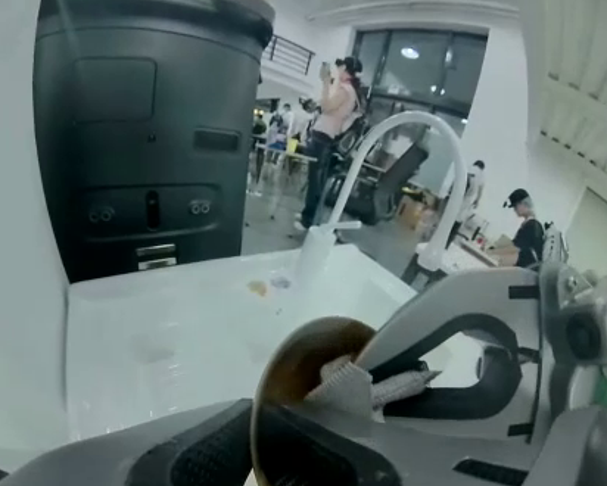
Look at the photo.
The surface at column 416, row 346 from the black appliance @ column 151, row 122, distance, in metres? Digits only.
0.510
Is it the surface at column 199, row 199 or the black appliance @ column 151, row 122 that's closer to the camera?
black appliance @ column 151, row 122
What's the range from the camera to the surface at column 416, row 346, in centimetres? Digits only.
9.7
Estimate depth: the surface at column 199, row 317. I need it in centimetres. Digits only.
30.9
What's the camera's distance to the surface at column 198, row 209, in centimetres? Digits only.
50.6
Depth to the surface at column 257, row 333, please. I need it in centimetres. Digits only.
35.4
